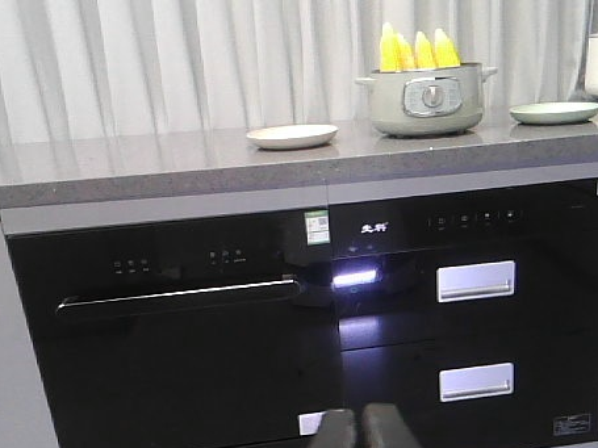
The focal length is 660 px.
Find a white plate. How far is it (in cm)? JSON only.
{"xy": [306, 138], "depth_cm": 131.3}
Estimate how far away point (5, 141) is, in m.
1.733
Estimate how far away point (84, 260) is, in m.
1.221
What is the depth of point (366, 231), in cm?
127.9
